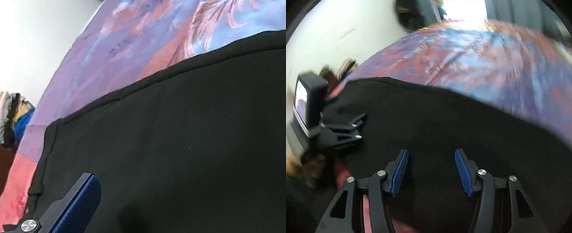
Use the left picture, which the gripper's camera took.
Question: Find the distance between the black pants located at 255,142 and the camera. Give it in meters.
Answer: 0.113 m

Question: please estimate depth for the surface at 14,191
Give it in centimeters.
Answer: 39.5 cm

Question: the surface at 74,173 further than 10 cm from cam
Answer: yep

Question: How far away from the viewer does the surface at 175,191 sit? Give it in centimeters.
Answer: 12.8 cm

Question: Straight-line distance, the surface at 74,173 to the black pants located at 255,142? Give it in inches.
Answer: 6.7 in

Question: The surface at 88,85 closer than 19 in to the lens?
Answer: yep

